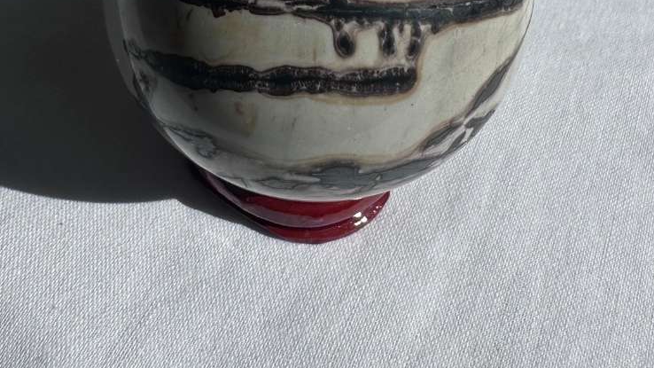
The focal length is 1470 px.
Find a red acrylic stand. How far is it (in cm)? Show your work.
Pixel: (299, 212)
Opposite edges: (198, 171), (368, 223)
Span in pixels = √((368 - 198)² + (223 - 171)²) = 178 px
Physical span ≈ 3.0 cm
Distance from the camera = focal length × physical span / span in pixels = 1470 × 3.0 / 178 = 24.8 cm
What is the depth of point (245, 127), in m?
0.21
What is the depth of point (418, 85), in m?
0.21
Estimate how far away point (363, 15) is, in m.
0.20
